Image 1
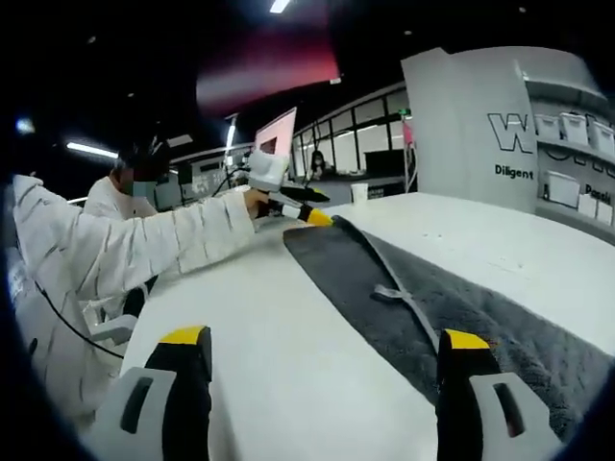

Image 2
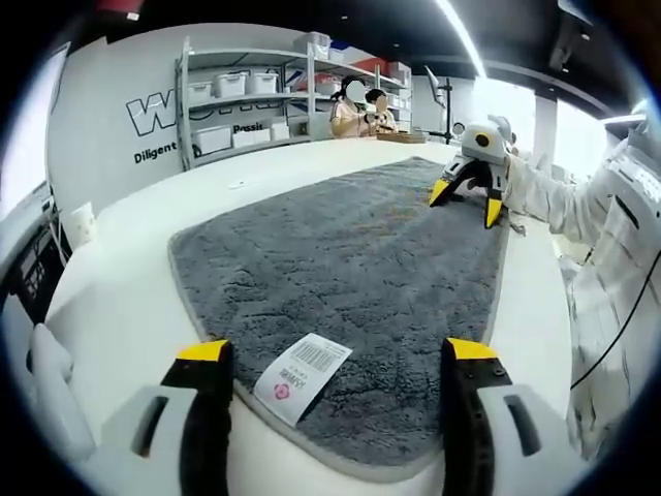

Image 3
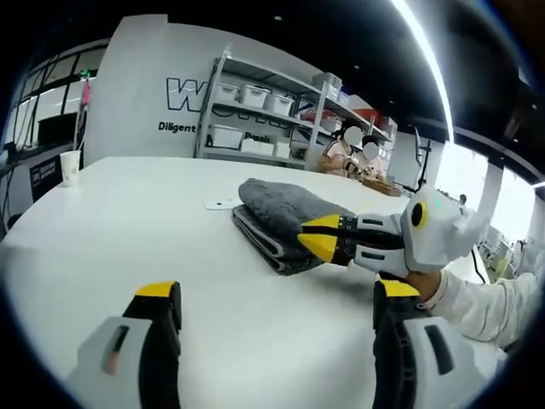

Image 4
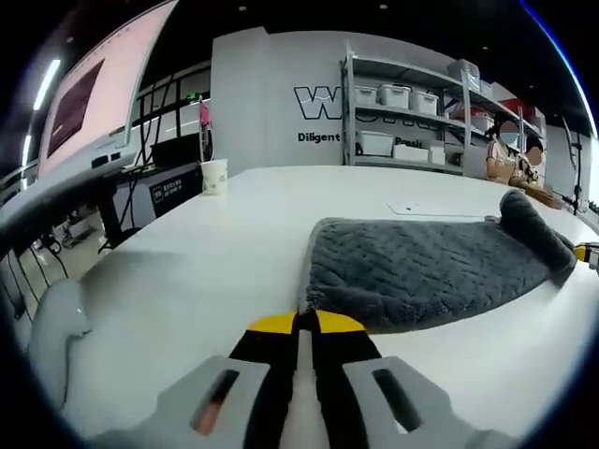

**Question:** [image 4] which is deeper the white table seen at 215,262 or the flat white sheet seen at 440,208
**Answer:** My answer is the flat white sheet.

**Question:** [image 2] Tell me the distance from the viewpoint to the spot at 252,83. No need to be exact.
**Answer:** About 1682 millimeters from the camera.

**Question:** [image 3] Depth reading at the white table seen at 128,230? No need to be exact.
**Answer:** Roughly 188 millimeters from the viewpoint.

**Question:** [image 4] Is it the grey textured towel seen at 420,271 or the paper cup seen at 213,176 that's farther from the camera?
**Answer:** The paper cup is deeper.

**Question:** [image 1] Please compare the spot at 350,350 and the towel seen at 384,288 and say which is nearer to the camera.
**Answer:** The spot at 350,350, by the look of it.

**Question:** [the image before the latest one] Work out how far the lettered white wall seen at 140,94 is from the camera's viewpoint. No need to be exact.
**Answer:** Maybe 1491 millimeters.

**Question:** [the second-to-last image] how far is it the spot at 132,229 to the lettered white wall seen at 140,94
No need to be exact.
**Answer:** That's roughly 2488 millimeters.

